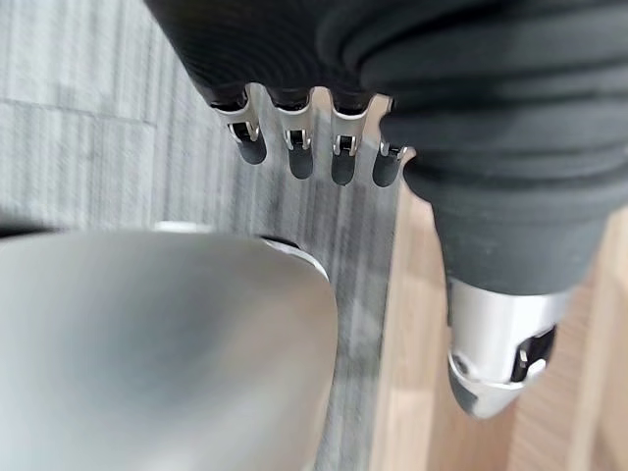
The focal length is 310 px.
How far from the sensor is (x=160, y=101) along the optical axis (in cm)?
57.6

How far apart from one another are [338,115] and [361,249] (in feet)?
1.850

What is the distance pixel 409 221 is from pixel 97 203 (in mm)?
598

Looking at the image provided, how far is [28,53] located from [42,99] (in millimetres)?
80

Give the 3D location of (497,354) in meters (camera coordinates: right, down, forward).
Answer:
(0.038, 0.022, 0.066)

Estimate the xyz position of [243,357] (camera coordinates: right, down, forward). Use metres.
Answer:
(-0.025, 0.035, 0.102)

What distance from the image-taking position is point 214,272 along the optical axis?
0.395 ft

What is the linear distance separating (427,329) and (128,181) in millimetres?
668

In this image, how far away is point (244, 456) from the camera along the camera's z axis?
0.095 meters

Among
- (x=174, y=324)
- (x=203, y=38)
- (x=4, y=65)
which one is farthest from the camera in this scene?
(x=4, y=65)

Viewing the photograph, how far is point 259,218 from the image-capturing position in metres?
0.634

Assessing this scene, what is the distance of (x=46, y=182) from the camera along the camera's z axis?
0.545m

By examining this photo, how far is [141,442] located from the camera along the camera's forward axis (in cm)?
7.7

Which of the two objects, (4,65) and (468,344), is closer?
(468,344)

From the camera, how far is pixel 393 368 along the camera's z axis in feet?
2.174

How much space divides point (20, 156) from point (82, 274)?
63.6 cm

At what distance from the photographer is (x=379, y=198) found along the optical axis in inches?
27.15

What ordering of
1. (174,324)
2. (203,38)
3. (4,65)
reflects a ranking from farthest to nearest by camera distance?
(4,65) → (174,324) → (203,38)

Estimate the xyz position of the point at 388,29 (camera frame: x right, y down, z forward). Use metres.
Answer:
(0.010, -0.034, 0.048)

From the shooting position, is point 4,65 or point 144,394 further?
point 4,65

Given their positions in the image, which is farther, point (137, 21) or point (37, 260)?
point (137, 21)

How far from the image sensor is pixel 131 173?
1.886 ft
